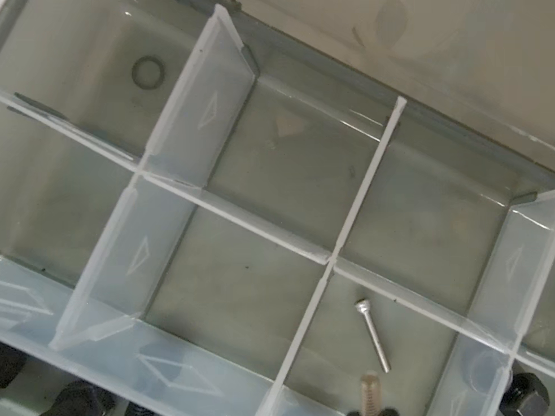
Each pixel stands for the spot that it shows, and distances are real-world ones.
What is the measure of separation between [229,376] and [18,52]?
14.6 centimetres

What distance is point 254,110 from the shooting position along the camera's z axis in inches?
7.75

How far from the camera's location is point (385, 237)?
0.18 metres

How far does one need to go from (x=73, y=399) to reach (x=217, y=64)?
0.481 ft

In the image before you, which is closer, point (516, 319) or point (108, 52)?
point (516, 319)

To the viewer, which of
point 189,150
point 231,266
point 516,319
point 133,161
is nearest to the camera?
point 516,319

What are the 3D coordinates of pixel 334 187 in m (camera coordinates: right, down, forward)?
(0.030, -0.010, 0.187)

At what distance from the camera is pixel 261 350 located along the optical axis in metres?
0.19

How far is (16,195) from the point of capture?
20.8 cm

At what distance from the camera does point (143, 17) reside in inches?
8.25

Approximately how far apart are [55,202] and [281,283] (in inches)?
4.40

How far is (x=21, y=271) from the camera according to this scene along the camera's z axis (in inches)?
7.93

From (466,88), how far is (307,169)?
0.09m

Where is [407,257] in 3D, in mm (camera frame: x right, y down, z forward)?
(65, 23, 178)

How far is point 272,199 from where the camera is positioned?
0.19 meters

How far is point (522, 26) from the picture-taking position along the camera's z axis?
0.18m

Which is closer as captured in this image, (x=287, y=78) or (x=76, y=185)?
(x=287, y=78)

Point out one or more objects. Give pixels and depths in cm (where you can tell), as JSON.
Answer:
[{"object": "thin pale threaded screw", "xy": [369, 393]}, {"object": "thin silver screw", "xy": [372, 336], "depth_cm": 17.8}]
